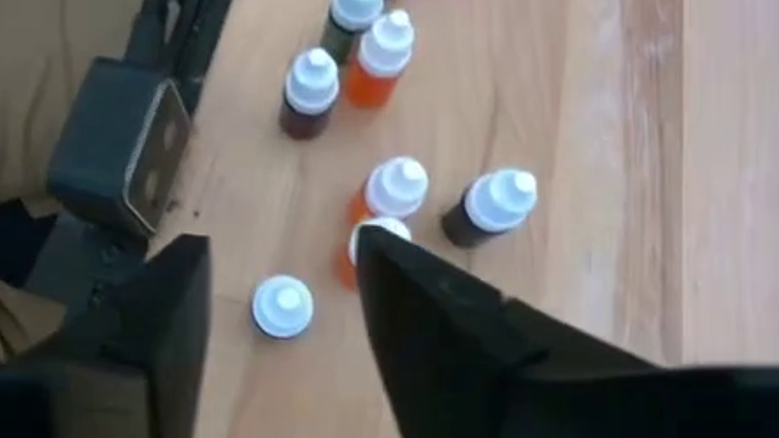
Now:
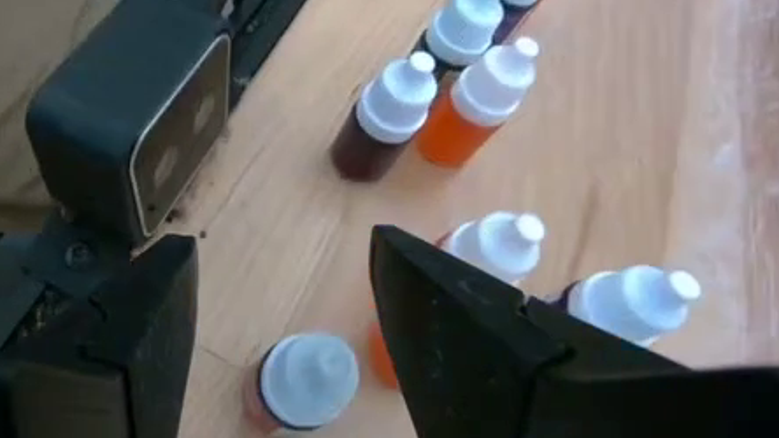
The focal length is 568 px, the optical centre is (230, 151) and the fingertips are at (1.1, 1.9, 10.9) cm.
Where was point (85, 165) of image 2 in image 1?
[96, 205]
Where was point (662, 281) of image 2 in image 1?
[511, 182]
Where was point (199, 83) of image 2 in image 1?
[159, 121]
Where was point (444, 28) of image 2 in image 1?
[342, 5]
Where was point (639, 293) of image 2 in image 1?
[501, 192]
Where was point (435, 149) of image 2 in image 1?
[359, 98]
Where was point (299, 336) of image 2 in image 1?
[274, 279]
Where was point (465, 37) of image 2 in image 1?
[359, 10]
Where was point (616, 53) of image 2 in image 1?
out of view
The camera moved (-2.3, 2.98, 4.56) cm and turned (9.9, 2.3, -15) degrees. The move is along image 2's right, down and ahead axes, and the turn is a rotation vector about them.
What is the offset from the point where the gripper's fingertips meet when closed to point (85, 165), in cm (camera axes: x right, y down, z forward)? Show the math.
Same point in image 1: (96, 205)
Lens distortion: small
Without the rotation = (96, 205) rotated by (-9.9, -2.3, 15) degrees = (45, 265)
Parallax in y = 265 - 165 = 100 px
Pixels from centre = 265 - 151 = 114 px
Depth = (focal length × move down - pixels from centre × move ahead) / parallax = (568 × 2.98 - 114 × 4.56) / 100 = (1692.64 - 519.84) / 100 = 1172.8 / 100 = 11.7 cm
Right of the camera = (x - centre x) × depth / focal length = (85 - 230) × 11.7 / 568 = -3.0 cm
Down from the camera = (y - centre y) × depth / focal length = (165 - 151) × 11.7 / 568 = 0.3 cm
From the fingertips = (right, down, depth) - fingertips = (-3.0, 0.3, 11.7) - (1.1, 1.9, 10.9) = (-4.1, -1.6, 0.8) cm
Between the fingers? maybe
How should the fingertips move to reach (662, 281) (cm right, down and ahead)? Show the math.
Same point in image 1: (511, 182)
Lens distortion: small
Without the rotation = (511, 182) rotated by (-9.9, -2.3, 15) degrees = (462, 351)
Parallax in x = 462 - 662 = -200 px
Pixels from centre = 462 - 230 = 232 px
Depth = (focal length × move right - pixels from centre × move ahead) / parallax = (568 × (-2.3) - 232 × 4.56) / (-200) = (-1306.4 - 1057.92) / (-200) = -2364.32 / (-200) = 11.8 cm
Right of the camera = (x - centre x) × depth / focal length = (662 - 230) × 11.8 / 568 = 9.0 cm
Down from the camera = (y - centre y) × depth / focal length = (281 - 151) × 11.8 / 568 = 2.7 cm
From the fingertips = (right, down, depth) - fingertips = (9.0, 2.7, 11.8) - (1.1, 1.9, 10.9) = (7.9, 0.8, 0.9) cm
Between the fingers? no
